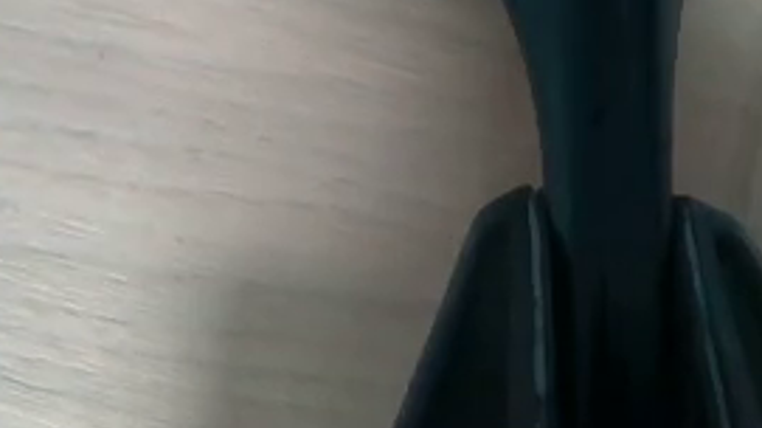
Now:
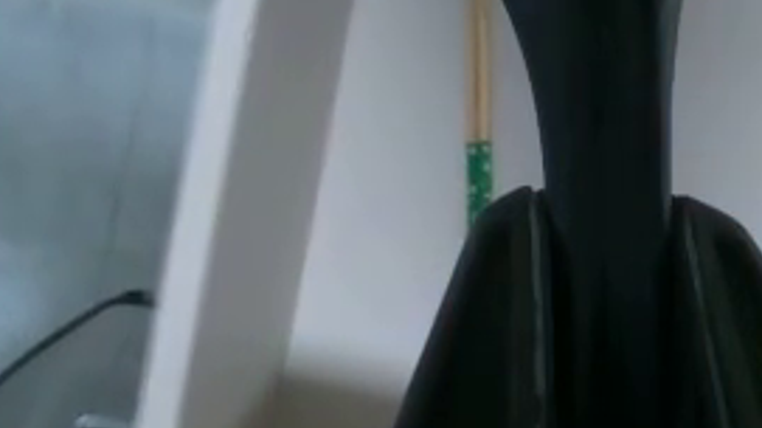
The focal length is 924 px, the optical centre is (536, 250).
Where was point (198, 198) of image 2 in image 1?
out of view
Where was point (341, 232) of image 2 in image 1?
out of view
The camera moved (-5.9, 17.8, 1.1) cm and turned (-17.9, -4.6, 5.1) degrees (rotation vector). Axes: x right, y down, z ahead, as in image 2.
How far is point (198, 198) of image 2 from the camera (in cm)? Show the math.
Same point in image 1: out of view, so can't triangulate
Depth by eye ~ 40.4 cm
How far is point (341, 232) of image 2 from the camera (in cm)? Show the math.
Same point in image 1: out of view, so can't triangulate
Depth by eye ~ 54.0 cm
